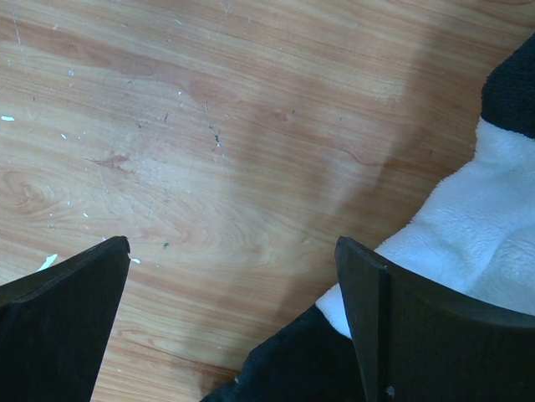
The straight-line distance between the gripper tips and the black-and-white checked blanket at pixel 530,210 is 12.2cm.
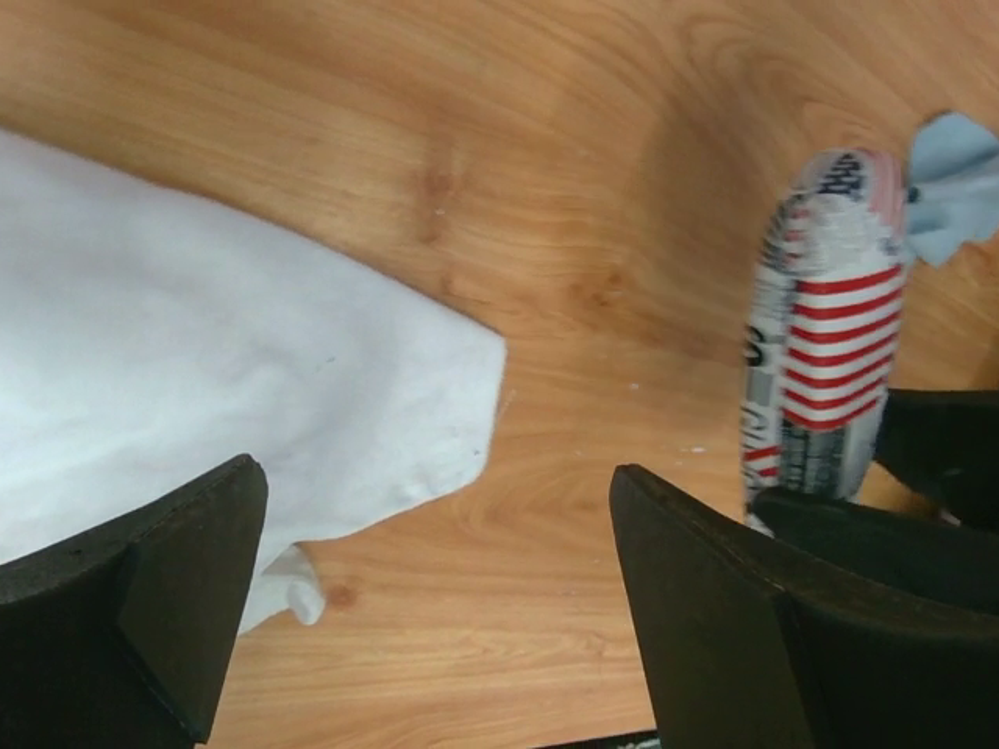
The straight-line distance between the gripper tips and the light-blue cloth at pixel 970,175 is 34.1cm.
